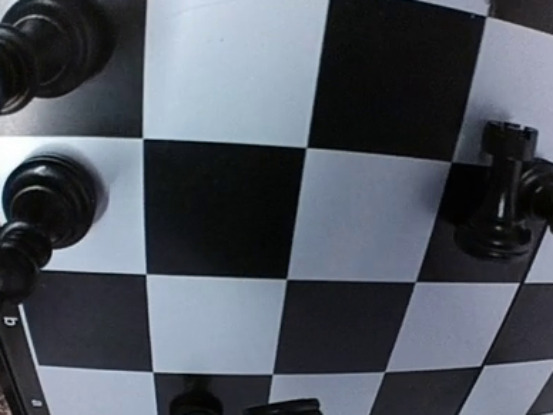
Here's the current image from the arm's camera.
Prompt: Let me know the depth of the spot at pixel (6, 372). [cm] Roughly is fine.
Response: Somewhere near 11 centimetres.

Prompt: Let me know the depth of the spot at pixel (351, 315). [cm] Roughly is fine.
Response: Somewhere near 12 centimetres.

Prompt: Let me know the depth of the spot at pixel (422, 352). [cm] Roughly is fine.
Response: Somewhere near 13 centimetres.

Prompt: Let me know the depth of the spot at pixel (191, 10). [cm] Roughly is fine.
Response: Somewhere near 8 centimetres.

